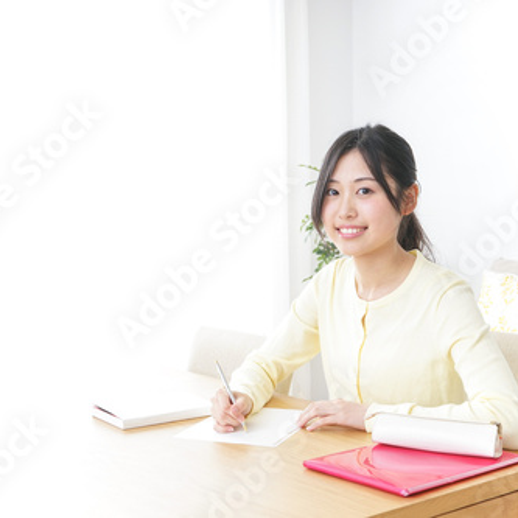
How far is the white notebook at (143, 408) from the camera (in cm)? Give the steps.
Edges: (91, 414), (209, 401)
Actual span ≈ 24.2 cm
Apparent span = √((209 - 91)² + (414 - 401)²) = 119 px
Focal length ≈ 830 px
Distance = focal length × actual span / apparent span = 830 × 24.2 / 119 = 168.8 cm
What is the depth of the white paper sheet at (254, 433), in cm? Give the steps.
Edges: (177, 436), (301, 411)
Actual span ≈ 23.5 cm
Apparent span = √((301 - 177)² + (436 - 411)²) = 126 px
Distance = focal length × actual span / apparent span = 830 × 23.5 / 126 = 154.8 cm
